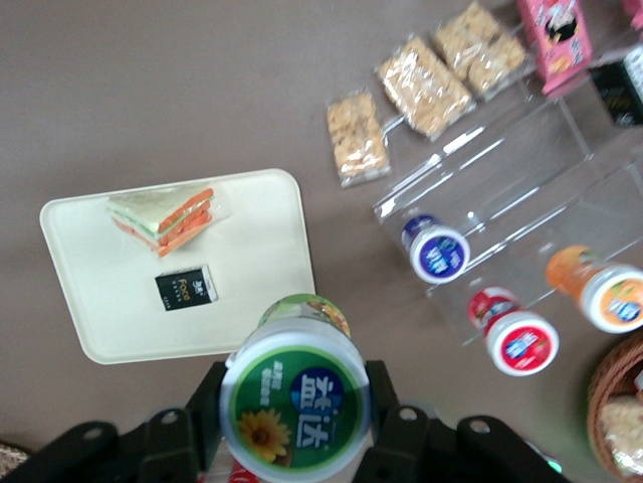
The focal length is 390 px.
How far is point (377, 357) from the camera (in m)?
0.599
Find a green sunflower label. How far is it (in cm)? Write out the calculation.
Pixel: (297, 410)
Edges: (249, 367), (343, 451)
Size in pixels = √((343 − 249)² + (451 − 367)²) = 126 px
Physical size ≈ 4.2 cm
Depth = focal length × physical size / size in pixels = 390 × 4.2 / 126 = 13.0 cm
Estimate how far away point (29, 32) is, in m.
0.499
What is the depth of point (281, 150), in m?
0.524
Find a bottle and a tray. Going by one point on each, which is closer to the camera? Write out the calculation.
Bottle: at (606, 289), depth ≈ 32.5 cm
Tray: at (255, 254), depth ≈ 56.3 cm
Depths: 32.5 < 56.3
Answer: bottle
